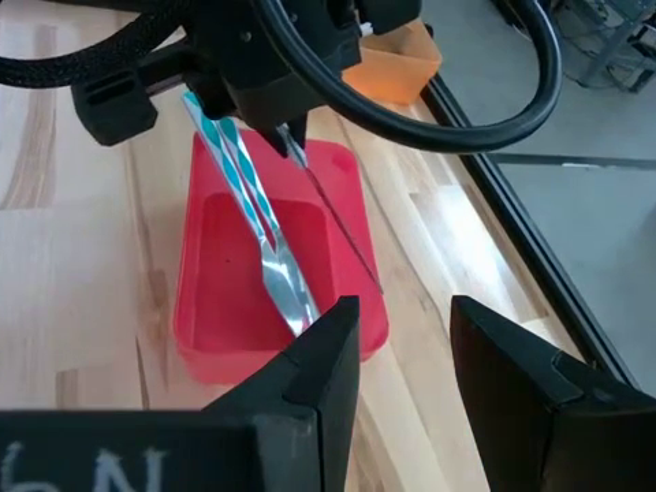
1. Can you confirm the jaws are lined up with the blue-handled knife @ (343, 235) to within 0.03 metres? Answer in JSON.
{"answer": false}
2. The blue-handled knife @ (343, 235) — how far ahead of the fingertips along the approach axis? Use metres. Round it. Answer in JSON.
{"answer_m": 0.25}
